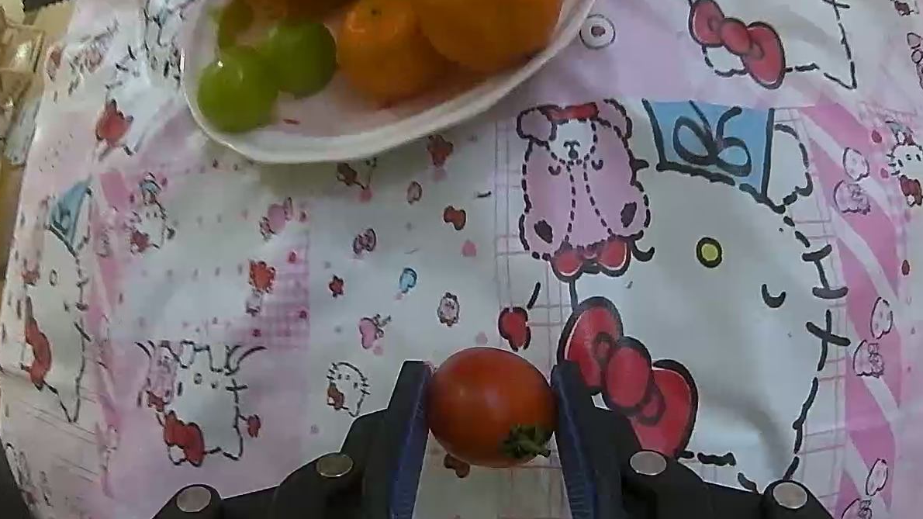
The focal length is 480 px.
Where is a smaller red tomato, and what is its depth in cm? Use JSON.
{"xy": [491, 407], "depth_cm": 10.7}
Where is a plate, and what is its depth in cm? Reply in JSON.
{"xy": [386, 132], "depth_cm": 14.9}
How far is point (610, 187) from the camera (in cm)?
15.6
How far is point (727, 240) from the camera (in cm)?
14.1
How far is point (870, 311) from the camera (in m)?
0.122
